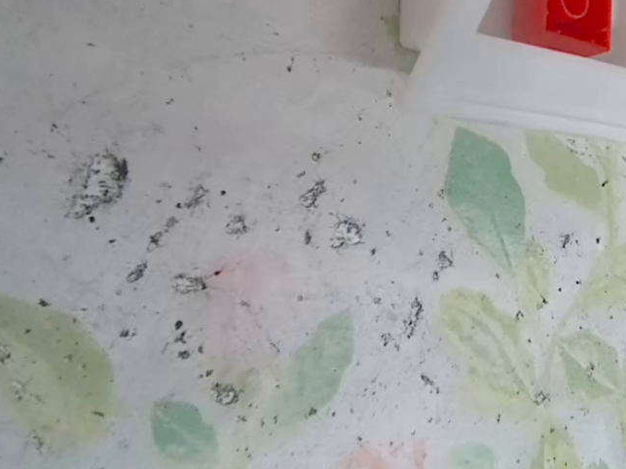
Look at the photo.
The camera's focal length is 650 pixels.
Q1. I need to know if the spot at pixel (x=520, y=450) is closer than 60 centimetres to the camera.
A1. Yes.

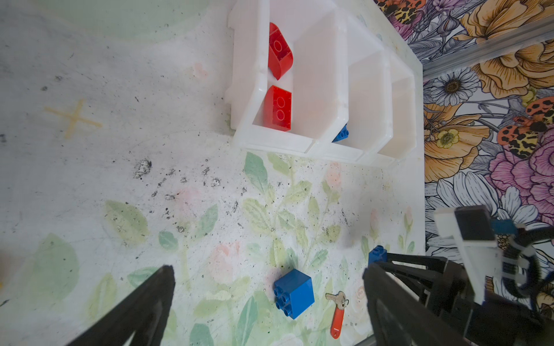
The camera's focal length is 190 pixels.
Q2. I need to know if the spot at pixel (x=95, y=237) is closer than 9 centimetres to the camera.
A2. No.

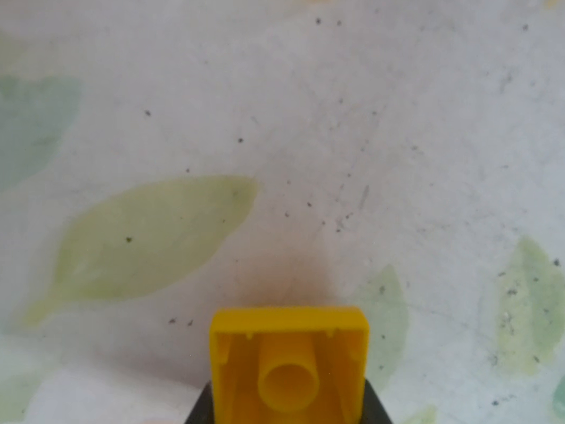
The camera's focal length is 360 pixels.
Q3. I need to know if the spot at pixel (x=15, y=225) is closer than 6.3 centimetres to the camera.
A3. No.

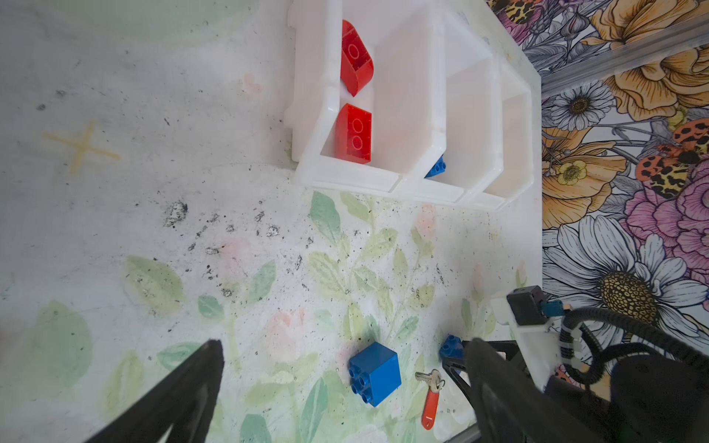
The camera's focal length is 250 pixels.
Q4. I need to know if the spot at pixel (x=116, y=58) is closer than 8.8 centimetres to the camera.
A4. No.

